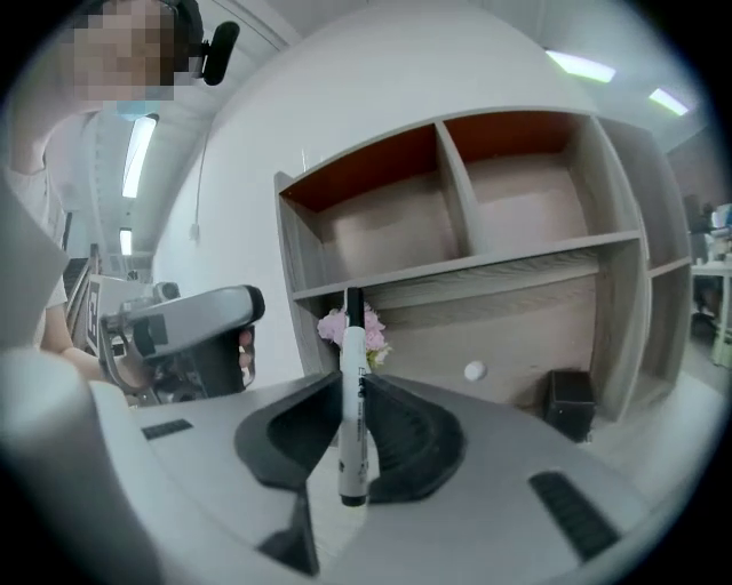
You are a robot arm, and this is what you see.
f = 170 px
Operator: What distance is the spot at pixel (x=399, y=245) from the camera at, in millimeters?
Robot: 347
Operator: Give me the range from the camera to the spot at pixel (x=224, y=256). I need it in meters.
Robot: 0.67
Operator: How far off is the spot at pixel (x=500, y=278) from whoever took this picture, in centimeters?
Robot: 26
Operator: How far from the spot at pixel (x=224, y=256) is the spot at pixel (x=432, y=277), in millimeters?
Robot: 840
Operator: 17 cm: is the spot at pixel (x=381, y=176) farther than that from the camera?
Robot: Yes
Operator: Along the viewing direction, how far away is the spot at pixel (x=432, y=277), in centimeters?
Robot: 31
